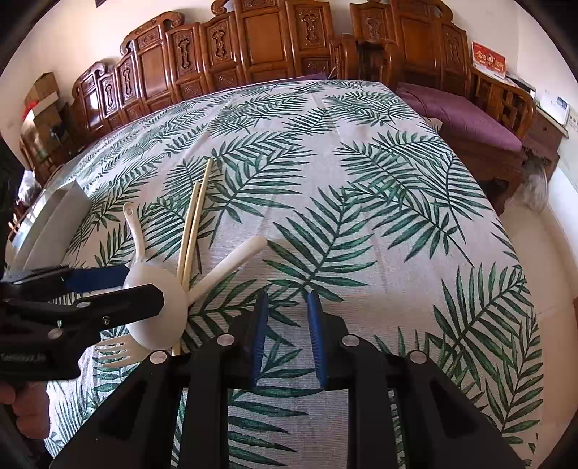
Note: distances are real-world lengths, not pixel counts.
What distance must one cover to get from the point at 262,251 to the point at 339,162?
0.407 ft

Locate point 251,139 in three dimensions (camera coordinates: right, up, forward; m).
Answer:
(-0.047, 0.135, 0.265)

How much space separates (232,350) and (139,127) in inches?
26.30

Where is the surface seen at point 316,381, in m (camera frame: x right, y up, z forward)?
(0.016, -0.074, 0.102)

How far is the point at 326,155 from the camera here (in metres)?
0.221

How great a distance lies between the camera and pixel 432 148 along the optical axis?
8.64 inches

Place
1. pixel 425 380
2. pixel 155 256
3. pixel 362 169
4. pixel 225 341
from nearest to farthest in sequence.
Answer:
pixel 425 380, pixel 225 341, pixel 155 256, pixel 362 169

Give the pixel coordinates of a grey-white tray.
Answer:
[54,223]

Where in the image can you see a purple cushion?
[466,118]

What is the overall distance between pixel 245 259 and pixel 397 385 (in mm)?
121

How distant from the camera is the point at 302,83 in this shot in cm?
43.1

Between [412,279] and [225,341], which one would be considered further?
[412,279]

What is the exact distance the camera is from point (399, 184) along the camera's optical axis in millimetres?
183

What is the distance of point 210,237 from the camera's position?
17.2 cm

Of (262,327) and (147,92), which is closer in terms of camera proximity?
(262,327)

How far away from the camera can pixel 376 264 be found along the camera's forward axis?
14.0cm

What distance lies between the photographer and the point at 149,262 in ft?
0.543

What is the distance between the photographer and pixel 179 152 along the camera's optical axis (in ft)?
0.923

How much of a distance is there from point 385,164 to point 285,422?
23.2cm
